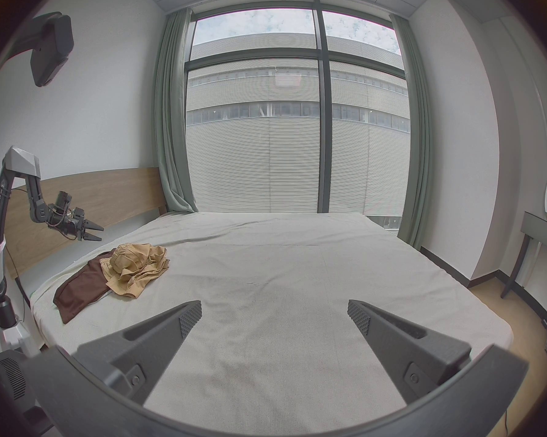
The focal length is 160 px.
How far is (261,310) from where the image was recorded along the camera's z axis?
1.303 feet

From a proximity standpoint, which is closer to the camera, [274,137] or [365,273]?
[365,273]

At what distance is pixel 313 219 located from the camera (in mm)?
1245

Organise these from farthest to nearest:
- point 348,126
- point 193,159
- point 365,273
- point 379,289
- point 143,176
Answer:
point 193,159 → point 348,126 → point 143,176 → point 365,273 → point 379,289

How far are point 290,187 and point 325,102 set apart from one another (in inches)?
34.17

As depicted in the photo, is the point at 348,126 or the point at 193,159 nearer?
the point at 348,126

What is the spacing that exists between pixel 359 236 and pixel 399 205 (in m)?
1.05

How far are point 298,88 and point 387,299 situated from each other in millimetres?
1771

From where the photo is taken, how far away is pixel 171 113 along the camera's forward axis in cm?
116.8

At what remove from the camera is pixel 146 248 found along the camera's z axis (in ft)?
1.83

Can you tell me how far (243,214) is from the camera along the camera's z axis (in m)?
1.41

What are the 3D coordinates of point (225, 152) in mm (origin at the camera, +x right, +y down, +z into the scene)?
(-461, -640, 1437)

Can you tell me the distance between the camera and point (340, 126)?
1292mm

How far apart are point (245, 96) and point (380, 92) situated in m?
1.38

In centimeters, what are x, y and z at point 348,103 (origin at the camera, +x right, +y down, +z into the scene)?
(71.9, -110.6, 122.8)

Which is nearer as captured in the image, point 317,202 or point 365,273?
point 365,273

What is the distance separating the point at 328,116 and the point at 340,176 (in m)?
0.57

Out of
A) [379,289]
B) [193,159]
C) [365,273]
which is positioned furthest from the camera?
[193,159]

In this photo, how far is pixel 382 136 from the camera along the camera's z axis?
50.21 inches

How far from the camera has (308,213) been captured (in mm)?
1409

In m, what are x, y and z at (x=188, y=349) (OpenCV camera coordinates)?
(-0.198, 0.300, 0.269)

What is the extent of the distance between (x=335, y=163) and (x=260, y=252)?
1.14m

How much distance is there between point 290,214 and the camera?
139.5 cm
